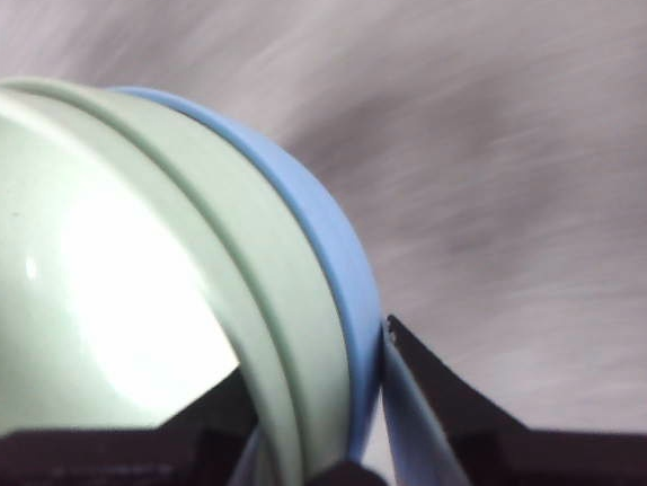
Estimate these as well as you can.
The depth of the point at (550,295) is 20.1 cm.
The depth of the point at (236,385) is 9.5 cm.
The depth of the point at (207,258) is 8.0 cm.
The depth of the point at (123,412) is 15.7 cm.
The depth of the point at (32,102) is 8.5 cm.
